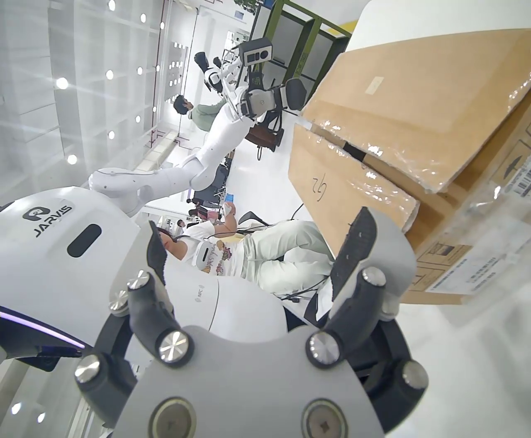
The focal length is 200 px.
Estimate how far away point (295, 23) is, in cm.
155.3
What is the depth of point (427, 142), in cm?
13.6
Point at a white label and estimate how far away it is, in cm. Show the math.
Position in the image: (378, 79)
Edges: (368, 94), (380, 76)
Apparent span = √((380 - 368)² + (94 - 76)²) = 22 px
Physical span ≈ 2.2 cm
Distance = focal length × physical span / apparent span = 200 × 2.2 / 22 = 20.0 cm
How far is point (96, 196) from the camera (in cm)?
38.2
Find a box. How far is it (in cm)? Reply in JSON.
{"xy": [463, 161], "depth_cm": 11.0}
